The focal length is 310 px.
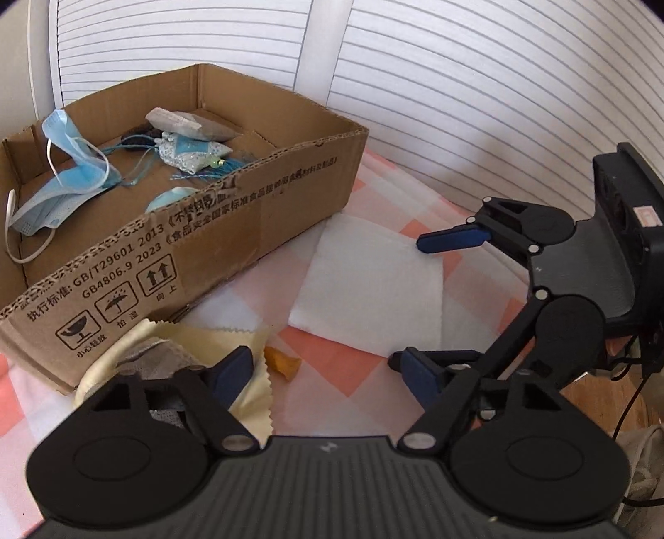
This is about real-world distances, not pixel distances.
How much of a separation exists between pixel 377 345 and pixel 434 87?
337mm

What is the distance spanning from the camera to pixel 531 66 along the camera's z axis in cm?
25.0

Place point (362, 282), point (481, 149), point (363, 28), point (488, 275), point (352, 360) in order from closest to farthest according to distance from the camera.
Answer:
point (352, 360) < point (362, 282) < point (488, 275) < point (363, 28) < point (481, 149)

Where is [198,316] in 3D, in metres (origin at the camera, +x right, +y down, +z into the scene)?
(-0.078, 0.023, 0.175)

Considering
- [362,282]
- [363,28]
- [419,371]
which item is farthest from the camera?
[363,28]

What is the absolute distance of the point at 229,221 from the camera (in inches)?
6.00

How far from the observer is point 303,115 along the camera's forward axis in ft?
0.76

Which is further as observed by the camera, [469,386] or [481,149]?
[481,149]

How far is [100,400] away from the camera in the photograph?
0.07 meters

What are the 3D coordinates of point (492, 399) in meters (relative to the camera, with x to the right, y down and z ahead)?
(0.051, 0.037, 0.080)

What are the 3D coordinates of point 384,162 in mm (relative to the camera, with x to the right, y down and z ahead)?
(64, -132, 329)

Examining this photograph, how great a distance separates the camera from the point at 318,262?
220mm

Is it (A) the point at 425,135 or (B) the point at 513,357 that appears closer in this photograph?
(B) the point at 513,357

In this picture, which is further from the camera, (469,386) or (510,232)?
(510,232)

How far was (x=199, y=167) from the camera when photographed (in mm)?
219

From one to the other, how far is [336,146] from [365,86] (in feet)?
0.81

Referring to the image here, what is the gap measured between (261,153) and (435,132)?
24.9cm

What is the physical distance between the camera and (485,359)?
0.14 metres

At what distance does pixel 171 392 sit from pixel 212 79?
1.123 ft

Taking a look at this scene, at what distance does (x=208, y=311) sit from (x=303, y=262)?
7.5 cm

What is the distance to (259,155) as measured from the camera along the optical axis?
10.19 inches

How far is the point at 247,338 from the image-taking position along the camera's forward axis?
17.3 centimetres

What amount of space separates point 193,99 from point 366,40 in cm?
23.0
